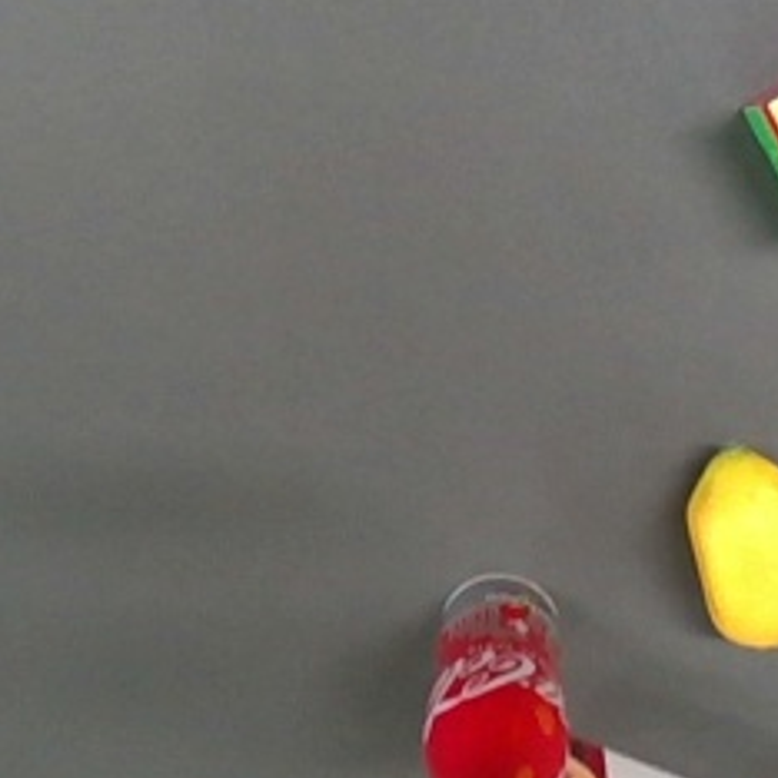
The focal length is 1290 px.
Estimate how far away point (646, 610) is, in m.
0.556
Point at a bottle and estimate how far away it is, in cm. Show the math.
Position in the image: (497, 719)
Edges: (423, 743), (566, 743)
Apparent size = 566 - 423 = 143 px
Real size ≈ 4.9 cm
Distance = focal length * real size / apparent size = 1290 * 4.9 / 143 = 44.2 cm
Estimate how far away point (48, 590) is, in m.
0.566
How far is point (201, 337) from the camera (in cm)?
53.9
